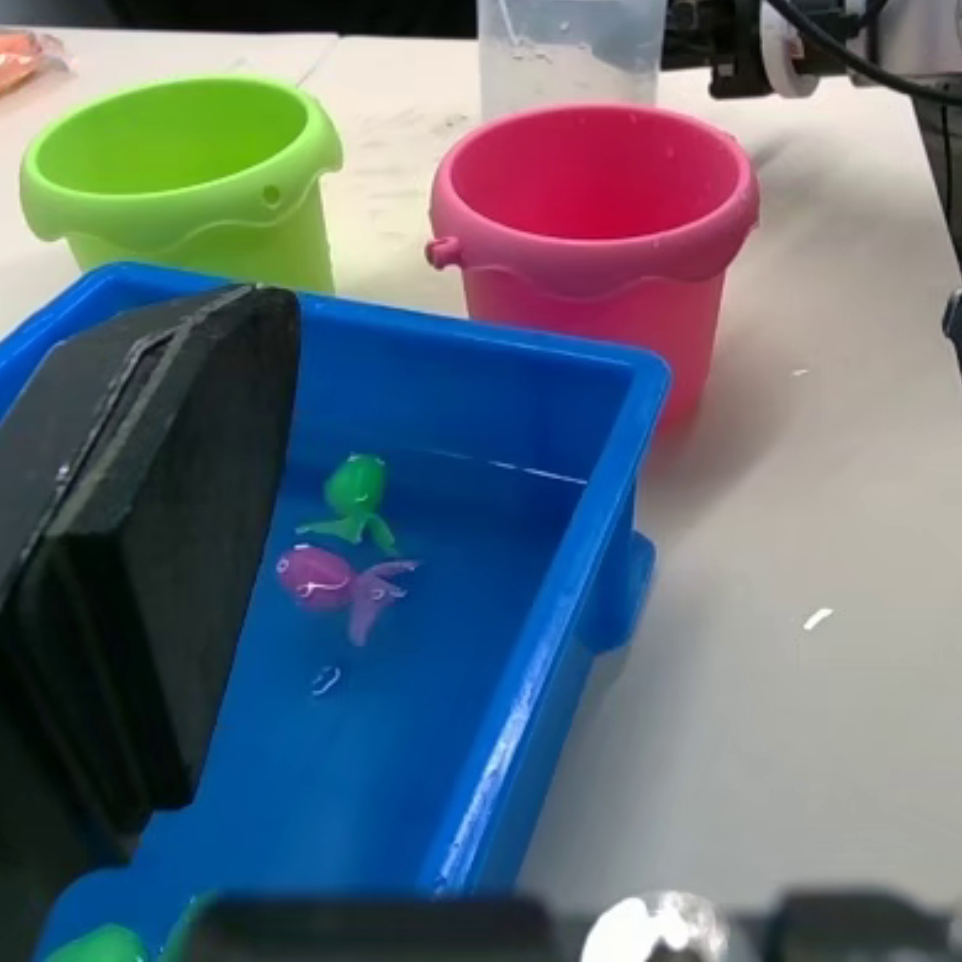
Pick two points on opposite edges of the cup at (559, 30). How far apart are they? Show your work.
True size ≈ 8.6 cm
Endpoints: (480, 35), (662, 25)
Size in the image = √((662 − 480)² + (35 − 25)²) = 182 px
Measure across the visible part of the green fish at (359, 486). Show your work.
True size ≈ 2.8 cm
Endpoints: (346, 540), (368, 454)
Size in the image = √((368 − 346)² + (540 − 454)²) = 89 px
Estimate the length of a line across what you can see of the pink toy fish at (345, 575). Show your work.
True size ≈ 3.3 cm
Endpoints: (304, 545), (388, 606)
Size in the image = √((388 − 304)² + (606 − 545)²) = 104 px
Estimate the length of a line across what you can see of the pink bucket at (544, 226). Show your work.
True size ≈ 10.0 cm
Endpoints: (434, 191), (721, 283)
Size in the image = √((721 − 434)² + (283 − 191)²) = 301 px
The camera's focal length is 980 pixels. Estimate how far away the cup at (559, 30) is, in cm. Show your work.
Depth = focal length × true size ÷ size in the image = 980 × 8.6 ÷ 182 = 46.3 cm
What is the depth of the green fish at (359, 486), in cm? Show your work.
Depth = focal length × true size ÷ size in the image = 980 × 2.8 ÷ 89 = 30.8 cm
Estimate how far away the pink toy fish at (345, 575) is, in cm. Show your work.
Depth = focal length × true size ÷ size in the image = 980 × 3.3 ÷ 104 = 31.1 cm
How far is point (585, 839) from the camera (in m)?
0.242
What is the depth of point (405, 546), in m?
0.308
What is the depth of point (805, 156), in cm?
55.7
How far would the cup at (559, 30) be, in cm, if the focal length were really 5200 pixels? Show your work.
Depth = focal length × true size ÷ size in the image = 5200 × 8.6 ÷ 182 = 245.7 cm
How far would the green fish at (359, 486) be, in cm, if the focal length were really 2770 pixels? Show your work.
Depth = focal length × true size ÷ size in the image = 2770 × 2.8 ÷ 89 = 87.1 cm
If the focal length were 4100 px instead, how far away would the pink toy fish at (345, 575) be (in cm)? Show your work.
Depth = focal length × true size ÷ size in the image = 4100 × 3.3 ÷ 104 = 130.1 cm
